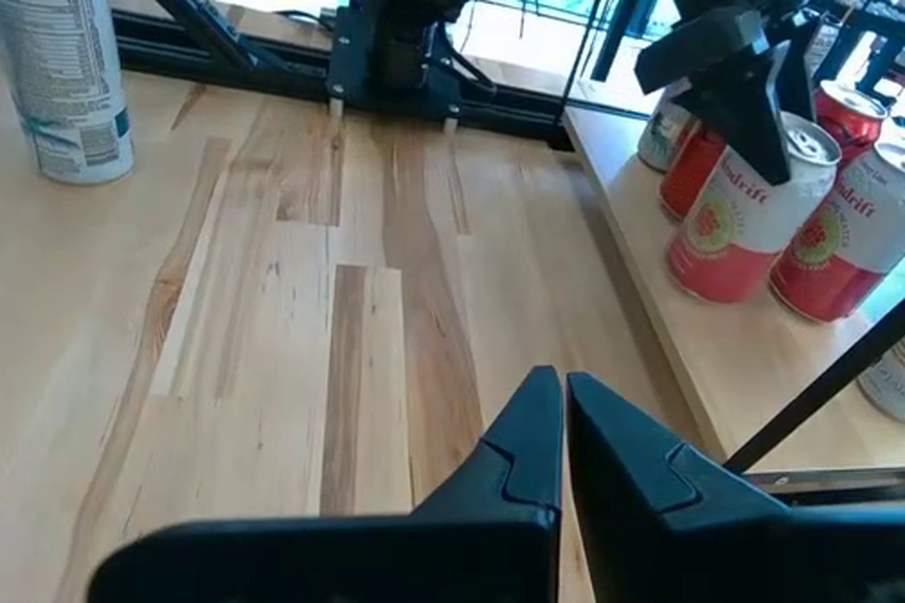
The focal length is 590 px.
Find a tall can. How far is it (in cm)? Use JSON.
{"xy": [747, 216], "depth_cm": 35.6}
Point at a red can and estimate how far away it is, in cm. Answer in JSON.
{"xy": [851, 114], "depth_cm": 42.9}
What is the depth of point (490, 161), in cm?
55.7
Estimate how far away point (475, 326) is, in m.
0.395
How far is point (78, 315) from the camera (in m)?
0.315
